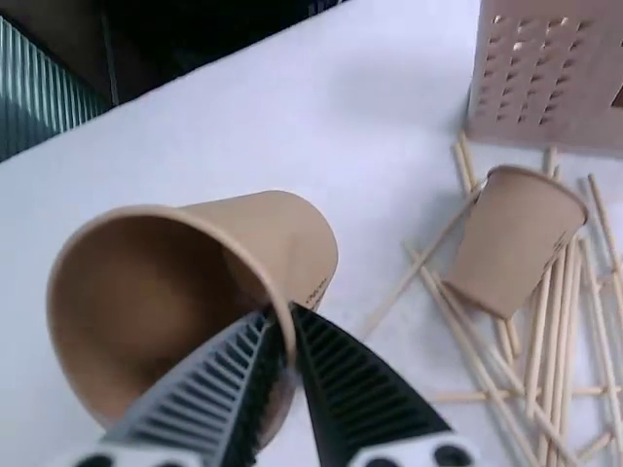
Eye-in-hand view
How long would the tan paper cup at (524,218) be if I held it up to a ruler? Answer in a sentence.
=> The overall length of the tan paper cup at (524,218) works out to 8.9 centimeters.
